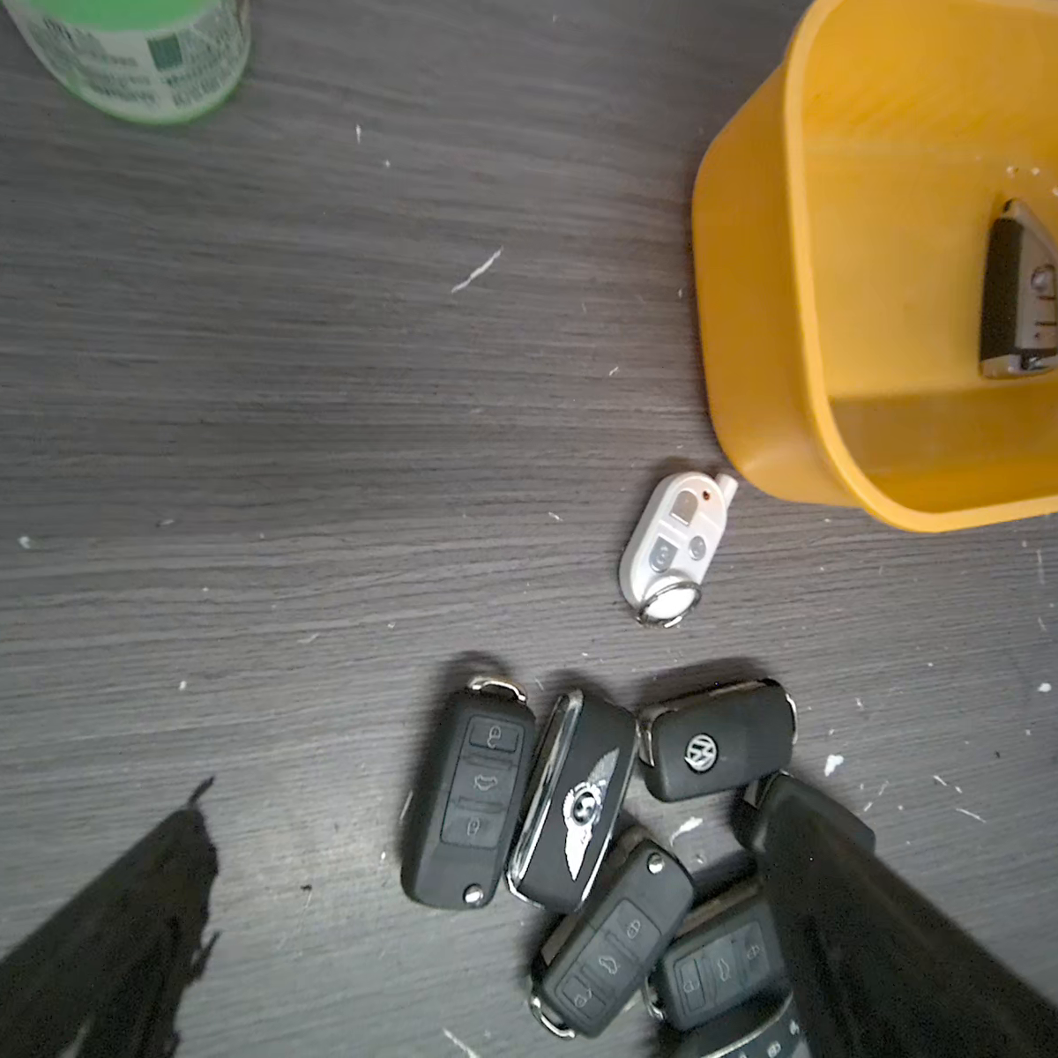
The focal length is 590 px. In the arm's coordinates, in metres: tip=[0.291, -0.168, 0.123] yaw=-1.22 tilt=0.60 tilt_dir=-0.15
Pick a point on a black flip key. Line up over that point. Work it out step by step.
Black flip key: at (465, 809)
Where the gripper would land: (380, 690)
Offset right in the picture ≈ 0.024 m
Offset up in the picture ≈ -0.032 m
Picture right, in the arm's axes = (cos(yaw), sin(yaw)) = (cos(-1.22), sin(-1.22)) = (0.344, -0.939)
Picture up, in the arm's axes = (-sin(yaw), cos(yaw)) = (0.939, 0.344)
Move = offset right × picture right + offset up × picture up = 0.024 × (0.344, -0.939) + (-0.032) × (0.939, 0.344) = (-0.022, -0.034) m
New position = tip + move = (0.291, -0.168) + (-0.022, -0.034) = (0.269, -0.202) m
Distance to move = √((-0.022)² + (-0.034)²) = 0.040 m
Lined up before moving (within 0.02 m)? 0.040 ≥ 0.02, so no
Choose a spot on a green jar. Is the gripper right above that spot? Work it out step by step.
Green jar: at (147, 56)
Where the gripper would land: (380, 690)
Offset right in the picture ≈ -0.066 m
Offset up in the picture ≈ 0.164 m
Picture right, in the arm's axes = (cos(yaw), sin(yaw)) = (cos(-1.22), sin(-1.22)) = (0.344, -0.939)
Picture up, in the arm's axes = (-sin(yaw), cos(yaw)) = (0.939, 0.344)
Move = offset right × picture right + offset up × picture up = -0.066 × (0.344, -0.939) + 0.164 × (0.939, 0.344) = (0.131, 0.118) m
New position = tip + move = (0.291, -0.168) + (0.131, 0.118) = (0.422, -0.050) m
Distance to move = √(0.131² + 0.118²) = 0.176 m
Lined up (within 0.02 m)? 0.176 ≥ 0.02, so no
